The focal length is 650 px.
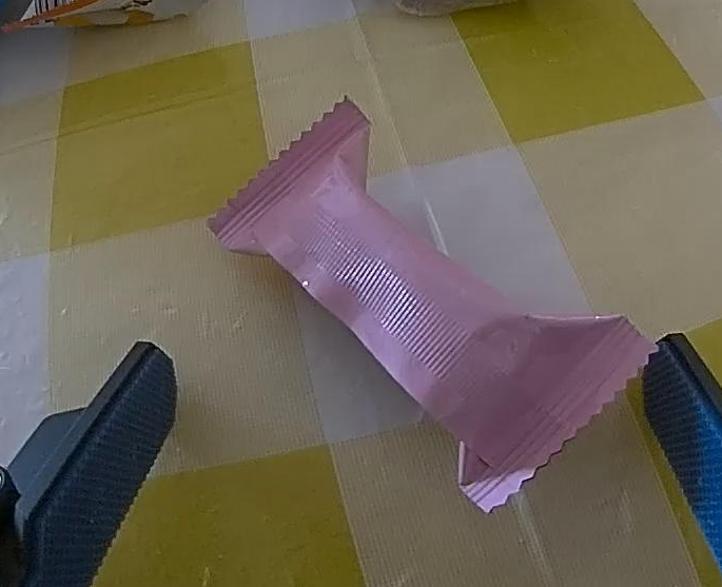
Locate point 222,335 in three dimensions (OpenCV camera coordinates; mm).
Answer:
(-28, 9, 130)

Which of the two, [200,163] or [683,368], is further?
[200,163]

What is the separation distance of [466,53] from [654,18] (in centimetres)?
6.0

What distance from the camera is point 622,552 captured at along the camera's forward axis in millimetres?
105

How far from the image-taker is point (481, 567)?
0.107 m

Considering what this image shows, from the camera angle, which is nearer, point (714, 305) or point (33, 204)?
point (714, 305)

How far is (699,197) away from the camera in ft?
0.444

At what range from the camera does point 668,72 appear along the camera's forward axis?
0.153m

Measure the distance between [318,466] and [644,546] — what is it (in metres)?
0.061

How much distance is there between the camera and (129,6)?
0.162 metres

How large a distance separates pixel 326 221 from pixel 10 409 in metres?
0.082

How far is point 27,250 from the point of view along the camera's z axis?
0.143 m

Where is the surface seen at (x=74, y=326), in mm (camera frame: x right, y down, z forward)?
(-63, 9, 133)

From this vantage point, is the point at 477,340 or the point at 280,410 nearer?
the point at 477,340

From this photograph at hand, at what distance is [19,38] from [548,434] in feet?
0.631

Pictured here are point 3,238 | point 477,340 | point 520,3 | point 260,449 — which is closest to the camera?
point 477,340

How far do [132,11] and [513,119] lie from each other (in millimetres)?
112

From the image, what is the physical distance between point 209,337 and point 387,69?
8.2 centimetres

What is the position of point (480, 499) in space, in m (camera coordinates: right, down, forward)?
(0.018, 0.033, 0.098)

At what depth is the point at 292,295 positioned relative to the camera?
0.437 ft

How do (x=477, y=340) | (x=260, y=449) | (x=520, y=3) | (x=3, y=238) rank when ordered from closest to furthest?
(x=477, y=340) → (x=260, y=449) → (x=3, y=238) → (x=520, y=3)

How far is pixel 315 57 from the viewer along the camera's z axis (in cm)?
16.4

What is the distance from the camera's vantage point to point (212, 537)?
11.2 centimetres
